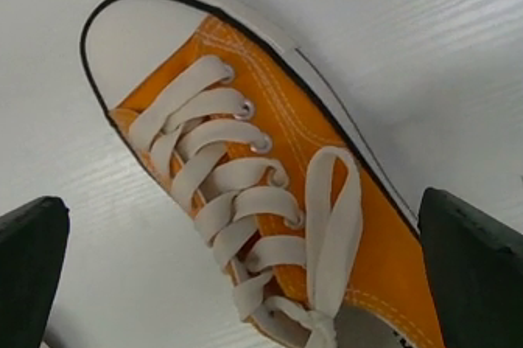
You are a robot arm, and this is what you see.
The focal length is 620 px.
Prompt: Check the distance from my fingertips to the orange sneaker at 276,216. Round it.
Response: Something like 9 cm.

